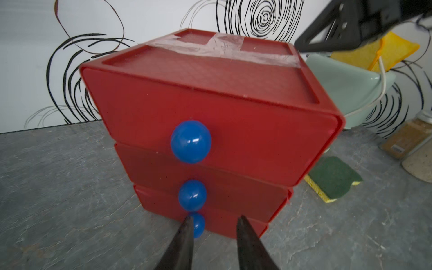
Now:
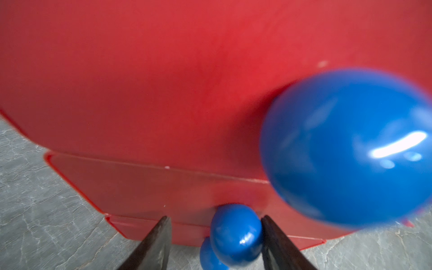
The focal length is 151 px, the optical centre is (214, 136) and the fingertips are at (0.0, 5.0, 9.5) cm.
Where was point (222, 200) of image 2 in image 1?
[187, 176]
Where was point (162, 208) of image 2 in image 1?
[160, 179]
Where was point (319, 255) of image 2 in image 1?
[285, 254]
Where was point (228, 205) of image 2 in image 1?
[190, 179]
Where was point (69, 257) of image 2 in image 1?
[112, 213]
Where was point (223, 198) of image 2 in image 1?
[187, 175]
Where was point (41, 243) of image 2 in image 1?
[99, 202]
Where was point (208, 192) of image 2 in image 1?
[179, 170]
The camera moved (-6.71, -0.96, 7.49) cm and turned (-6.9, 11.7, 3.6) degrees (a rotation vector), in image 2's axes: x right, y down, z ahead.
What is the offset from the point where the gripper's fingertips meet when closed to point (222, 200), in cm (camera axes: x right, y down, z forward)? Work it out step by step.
Match in image 1: (187, 176)
Lens distortion: small
With the camera's turn undone = (187, 176) rotated by (6.9, -11.7, -3.6) degrees = (157, 161)
Parallax in x = 157 − 222 = -65 px
Pixels from centre = 157 − 214 = -57 px
Depth = (focal length × move right − pixels from centre × move ahead) / parallax = (151 × (-6.71) − (-57) × 7.49) / (-65) = (-1013.21 − (-426.93)) / (-65) = -586.28 / (-65) = 9.0 cm
Right of the camera ≈ 0.5 cm
Down from the camera ≈ 3.6 cm
From the fingertips = (right, down, depth) − fingertips = (0.5, 3.6, 9.0) − (0.0, 5.0, 9.5) = (0.5, -1.4, -0.5) cm
Between the fingers? maybe
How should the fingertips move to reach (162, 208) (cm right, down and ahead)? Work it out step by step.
Match in image 1: (160, 179)
Lens distortion: small
With the camera's turn undone = (160, 179) rotated by (6.9, -11.7, -3.6) degrees = (127, 168)
Parallax in y = 168 − 208 = -40 px
Pixels from centre = 168 − 136 = 32 px
Depth = (focal length × move down − pixels from centre × move ahead) / parallax = (151 × (-0.96) − 32 × 7.49) / (-40) = (-144.96 − 239.68) / (-40) = -384.64 / (-40) = 9.6 cm
Right of the camera ≈ -3.3 cm
Down from the camera ≈ 4.3 cm
From the fingertips = (right, down, depth) − fingertips = (-3.3, 4.3, 9.6) − (0.0, 5.0, 9.5) = (-3.3, -0.7, 0.1) cm
Between the fingers? maybe
